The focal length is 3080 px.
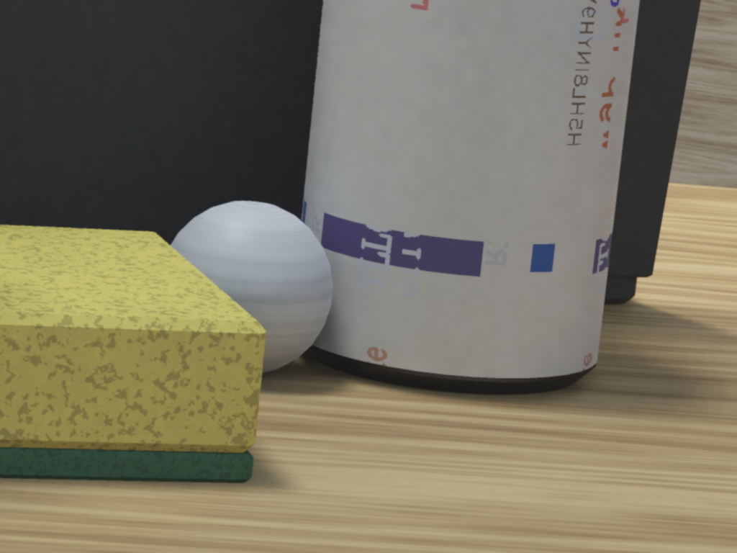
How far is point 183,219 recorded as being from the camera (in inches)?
29.94

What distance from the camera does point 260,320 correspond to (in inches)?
27.10

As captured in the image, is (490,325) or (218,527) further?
(490,325)

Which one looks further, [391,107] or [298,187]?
[298,187]

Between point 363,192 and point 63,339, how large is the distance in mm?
129

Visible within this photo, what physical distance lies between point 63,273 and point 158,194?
12.1 cm

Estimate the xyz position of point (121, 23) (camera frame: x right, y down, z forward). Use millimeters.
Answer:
(-59, -60, 736)

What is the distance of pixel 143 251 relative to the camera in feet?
2.192

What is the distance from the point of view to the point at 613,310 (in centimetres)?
83.1

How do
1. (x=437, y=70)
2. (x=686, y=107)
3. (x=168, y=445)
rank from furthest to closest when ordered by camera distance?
1. (x=686, y=107)
2. (x=437, y=70)
3. (x=168, y=445)

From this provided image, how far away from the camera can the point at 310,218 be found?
723 millimetres

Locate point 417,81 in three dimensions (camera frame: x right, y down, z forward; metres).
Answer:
(0.011, -0.044, 0.695)

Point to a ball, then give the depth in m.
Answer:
(264, 271), 0.687 m

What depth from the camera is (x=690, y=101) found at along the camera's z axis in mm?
3165

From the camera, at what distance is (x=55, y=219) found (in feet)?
2.438

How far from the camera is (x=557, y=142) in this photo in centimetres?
70.0

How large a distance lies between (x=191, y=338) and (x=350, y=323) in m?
0.113

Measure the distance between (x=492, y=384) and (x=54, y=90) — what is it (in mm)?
127
